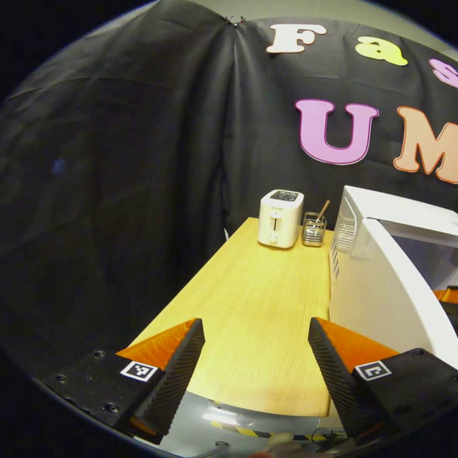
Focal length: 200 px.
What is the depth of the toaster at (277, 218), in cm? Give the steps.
Real size ≈ 12.8 cm
Edge pixels: (259, 216), (300, 221)
Size in the image = √((300 − 259)² + (221 − 216)²) = 41 px
Distance from the camera = focal length × real size ÷ size in the image = 200 × 12.8 ÷ 41 = 62.4 cm
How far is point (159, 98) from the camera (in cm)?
40.5
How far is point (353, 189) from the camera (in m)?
0.493
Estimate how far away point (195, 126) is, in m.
0.621
